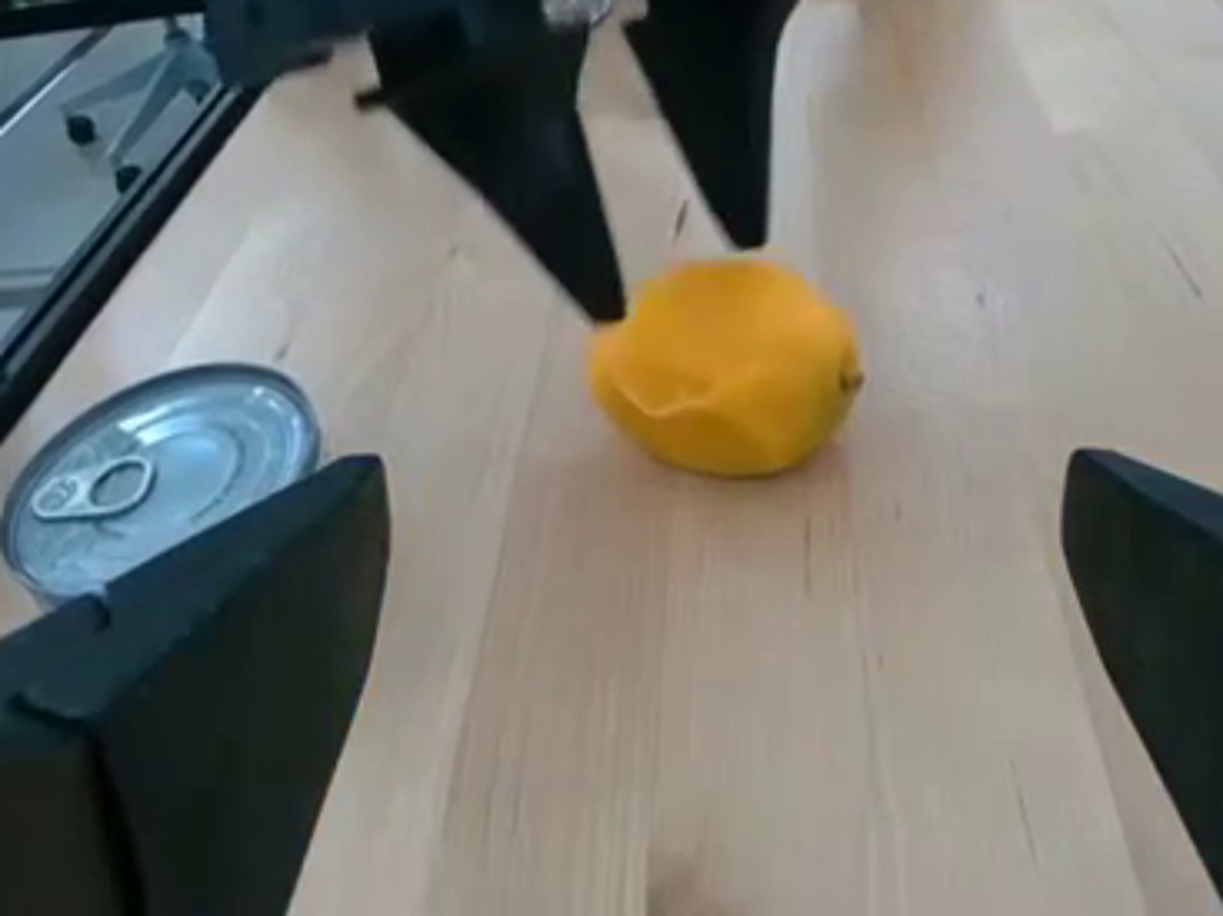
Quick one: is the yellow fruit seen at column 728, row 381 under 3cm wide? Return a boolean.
False
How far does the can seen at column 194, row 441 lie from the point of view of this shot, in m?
Looks like 0.301m.
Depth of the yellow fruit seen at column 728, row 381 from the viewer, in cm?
Roughly 28.3cm.
